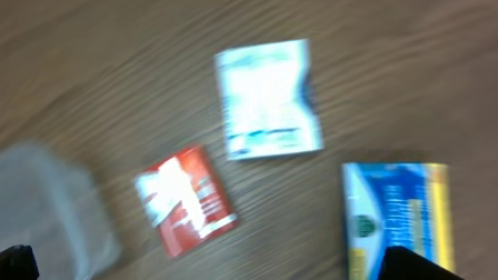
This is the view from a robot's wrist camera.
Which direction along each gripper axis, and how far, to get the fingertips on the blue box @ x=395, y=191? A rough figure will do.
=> Measured from the fingertips in gripper coordinates, the blue box @ x=395, y=191 lies 0.17 m to the right, 0.11 m down and 0.19 m forward.
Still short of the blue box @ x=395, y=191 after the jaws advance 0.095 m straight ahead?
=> Yes.
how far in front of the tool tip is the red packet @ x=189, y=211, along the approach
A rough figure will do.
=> Still 0.21 m.
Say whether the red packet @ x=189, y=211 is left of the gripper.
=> Yes.
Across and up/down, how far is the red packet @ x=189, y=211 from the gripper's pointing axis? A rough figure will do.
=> Go 0.01 m to the left and 0.14 m down.
